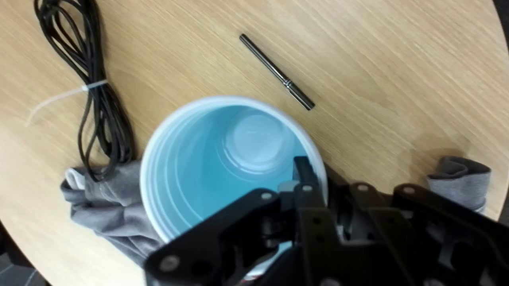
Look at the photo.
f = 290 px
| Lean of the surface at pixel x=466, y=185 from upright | 81° |
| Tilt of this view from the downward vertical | 23° |
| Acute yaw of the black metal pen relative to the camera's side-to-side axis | 43° |
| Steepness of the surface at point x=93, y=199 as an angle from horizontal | 22° |
